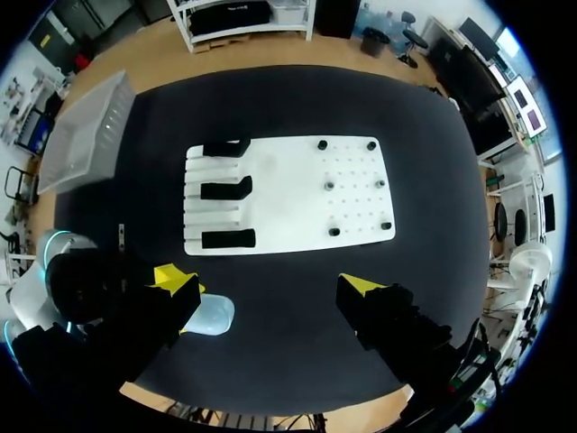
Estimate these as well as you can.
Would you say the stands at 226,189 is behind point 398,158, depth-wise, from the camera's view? Nope.
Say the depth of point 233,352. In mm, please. The depth is 217 millimeters.
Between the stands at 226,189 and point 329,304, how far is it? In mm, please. Roughly 201 millimeters.
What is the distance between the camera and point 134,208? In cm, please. Point 134,208 sits about 24.9 centimeters away.
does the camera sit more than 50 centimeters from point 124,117 Nope.
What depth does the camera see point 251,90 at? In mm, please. Roughly 281 millimeters.
